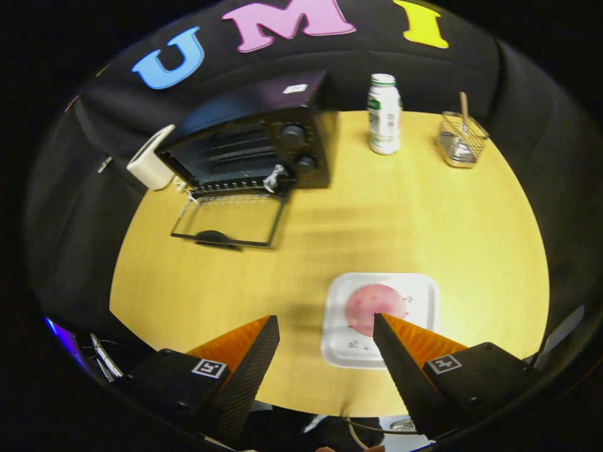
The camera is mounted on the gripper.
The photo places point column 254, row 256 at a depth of 357 millimeters.
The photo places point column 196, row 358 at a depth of 70 millimeters.
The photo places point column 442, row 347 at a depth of 71 millimeters.
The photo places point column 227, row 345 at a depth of 95 millimeters.
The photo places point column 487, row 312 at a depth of 176 millimeters.
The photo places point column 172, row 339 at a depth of 316 millimeters.
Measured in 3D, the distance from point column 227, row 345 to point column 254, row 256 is 265 millimeters.
